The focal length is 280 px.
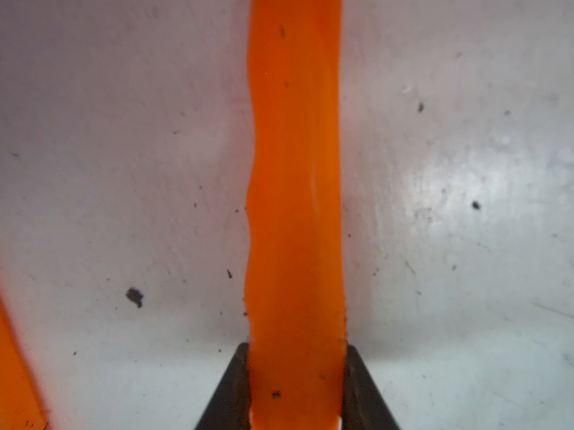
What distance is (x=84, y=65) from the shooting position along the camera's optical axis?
0.232ft

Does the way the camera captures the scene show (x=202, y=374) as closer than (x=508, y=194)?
No

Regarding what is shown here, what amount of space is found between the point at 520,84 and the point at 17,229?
15.0cm

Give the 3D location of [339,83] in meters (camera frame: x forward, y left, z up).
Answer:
(0.066, -0.013, 0.030)

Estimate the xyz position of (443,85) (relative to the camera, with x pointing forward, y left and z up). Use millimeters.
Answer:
(63, -36, 28)

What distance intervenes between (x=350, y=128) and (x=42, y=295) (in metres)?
0.123

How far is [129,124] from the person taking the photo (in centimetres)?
7.6

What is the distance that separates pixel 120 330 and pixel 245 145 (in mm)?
85

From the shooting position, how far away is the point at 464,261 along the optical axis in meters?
0.081

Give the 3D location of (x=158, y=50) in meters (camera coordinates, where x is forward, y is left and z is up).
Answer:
(0.067, 0.031, 0.038)

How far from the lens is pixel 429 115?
0.217 feet

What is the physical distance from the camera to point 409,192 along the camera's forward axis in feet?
0.246

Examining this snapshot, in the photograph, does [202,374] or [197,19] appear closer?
[197,19]

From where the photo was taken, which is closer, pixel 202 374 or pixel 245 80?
pixel 245 80

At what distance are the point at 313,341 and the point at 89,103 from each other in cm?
8.4

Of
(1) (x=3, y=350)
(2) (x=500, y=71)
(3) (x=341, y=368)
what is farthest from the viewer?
(1) (x=3, y=350)

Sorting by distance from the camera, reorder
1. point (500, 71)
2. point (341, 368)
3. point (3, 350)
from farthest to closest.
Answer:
point (3, 350) > point (341, 368) > point (500, 71)

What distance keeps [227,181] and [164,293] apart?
0.156 ft

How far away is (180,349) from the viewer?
110 millimetres

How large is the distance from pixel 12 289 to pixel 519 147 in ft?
0.553

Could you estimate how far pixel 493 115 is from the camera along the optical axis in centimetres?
6.5

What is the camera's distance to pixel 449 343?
0.094 meters

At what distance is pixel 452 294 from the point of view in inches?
3.40
